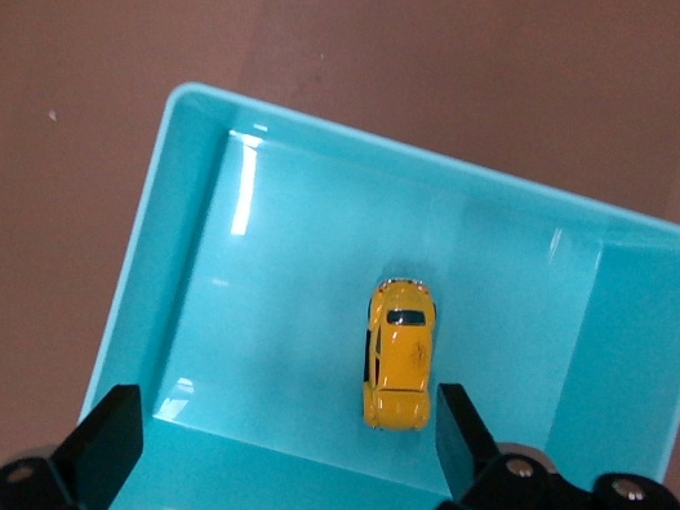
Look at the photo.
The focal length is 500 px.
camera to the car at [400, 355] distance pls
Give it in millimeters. I'd estimate 320 mm.
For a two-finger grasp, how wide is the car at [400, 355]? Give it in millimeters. I'd estimate 44 mm.
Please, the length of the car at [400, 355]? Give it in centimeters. I'd say 9.8 cm.
